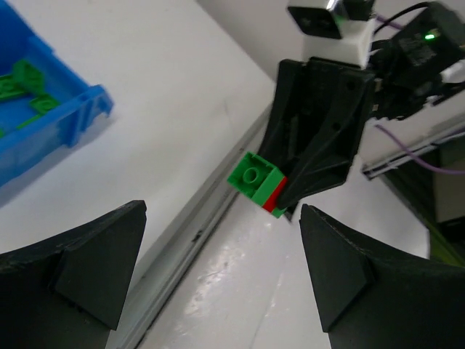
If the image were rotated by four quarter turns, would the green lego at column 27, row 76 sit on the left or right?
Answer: left
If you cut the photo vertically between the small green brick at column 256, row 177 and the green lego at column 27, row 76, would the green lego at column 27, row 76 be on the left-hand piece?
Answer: yes
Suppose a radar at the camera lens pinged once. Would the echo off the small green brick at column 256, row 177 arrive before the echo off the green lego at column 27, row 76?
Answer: yes
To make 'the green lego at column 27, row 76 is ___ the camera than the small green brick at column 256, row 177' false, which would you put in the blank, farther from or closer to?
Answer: closer to
